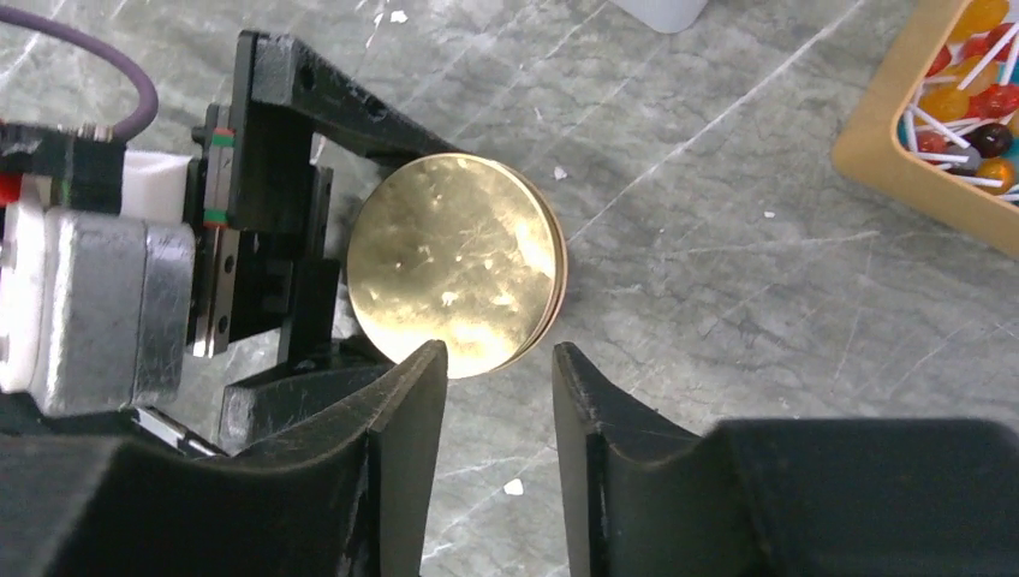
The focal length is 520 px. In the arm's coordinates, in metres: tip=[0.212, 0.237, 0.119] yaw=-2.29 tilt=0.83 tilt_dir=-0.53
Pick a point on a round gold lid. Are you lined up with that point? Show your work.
Round gold lid: at (454, 259)
Spot straight below the gripper: (522, 332)
Offset right in the picture ≈ -0.026 m
Offset up in the picture ≈ 0.027 m
Picture right, in the arm's axes = (cos(yaw), sin(yaw)) = (cos(-2.29), sin(-2.29)) = (-0.659, -0.752)
Picture up, in the arm's axes = (-sin(yaw), cos(yaw)) = (0.752, -0.659)
Move = offset right × picture right + offset up × picture up = -0.026 × (-0.659, -0.752) + 0.027 × (0.752, -0.659) = (0.037, 0.002) m
Goal = tip + move = (0.212, 0.237) + (0.037, 0.002) = (0.249, 0.239) m
Distance to move = √(0.037² + 0.002²) = 0.037 m
Lined up (within 0.02 m)? 0.037 ≥ 0.02, so no
